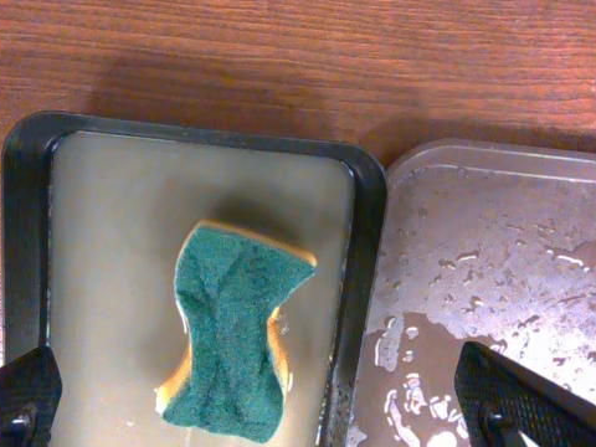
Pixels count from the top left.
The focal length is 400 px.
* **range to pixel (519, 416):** 7.9 cm
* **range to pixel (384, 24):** 23.2 cm
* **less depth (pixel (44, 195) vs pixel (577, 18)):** pixel (44, 195)
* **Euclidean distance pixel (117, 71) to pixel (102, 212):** 8.1 cm
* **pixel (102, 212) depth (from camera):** 22.4 cm
